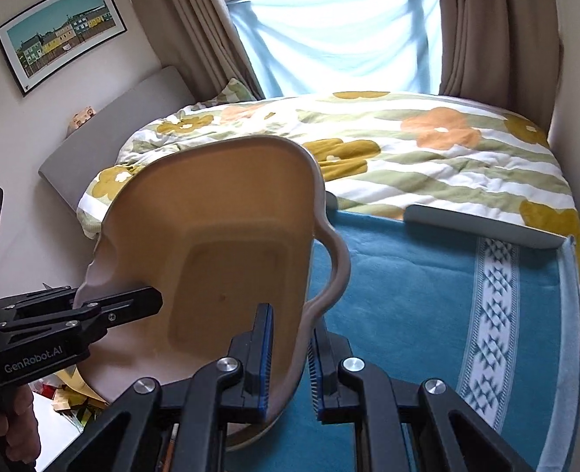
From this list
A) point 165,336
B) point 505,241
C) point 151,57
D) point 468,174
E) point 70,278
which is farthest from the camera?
point 151,57

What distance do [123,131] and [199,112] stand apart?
17.91 inches

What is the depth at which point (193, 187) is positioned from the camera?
0.557ft

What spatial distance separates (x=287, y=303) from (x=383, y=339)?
0.181 meters

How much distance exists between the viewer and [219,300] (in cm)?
16.5

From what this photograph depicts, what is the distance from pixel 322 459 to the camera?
20.1 centimetres

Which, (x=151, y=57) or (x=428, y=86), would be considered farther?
(x=151, y=57)

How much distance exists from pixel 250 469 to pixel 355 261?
28.8cm

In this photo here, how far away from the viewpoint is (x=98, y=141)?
3.570 feet

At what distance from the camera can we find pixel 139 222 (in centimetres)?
16.7

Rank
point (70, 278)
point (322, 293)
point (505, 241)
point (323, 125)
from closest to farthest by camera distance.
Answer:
point (322, 293) → point (505, 241) → point (323, 125) → point (70, 278)

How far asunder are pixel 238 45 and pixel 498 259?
166.6 cm

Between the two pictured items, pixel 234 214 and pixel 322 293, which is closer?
pixel 322 293

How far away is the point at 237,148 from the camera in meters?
0.143

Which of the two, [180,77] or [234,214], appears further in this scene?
[180,77]

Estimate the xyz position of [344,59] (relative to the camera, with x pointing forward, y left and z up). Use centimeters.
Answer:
(122.3, -29.6, 95.9)

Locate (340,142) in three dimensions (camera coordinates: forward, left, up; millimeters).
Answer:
(862, -170, 316)

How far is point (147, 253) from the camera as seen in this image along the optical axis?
17.3 cm

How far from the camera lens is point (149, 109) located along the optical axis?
4.327 feet

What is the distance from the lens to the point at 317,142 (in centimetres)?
89.2

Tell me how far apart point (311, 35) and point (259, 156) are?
4.861ft

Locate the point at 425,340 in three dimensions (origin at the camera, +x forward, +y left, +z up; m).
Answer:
(0.257, -0.151, -0.115)

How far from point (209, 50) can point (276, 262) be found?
1719 millimetres
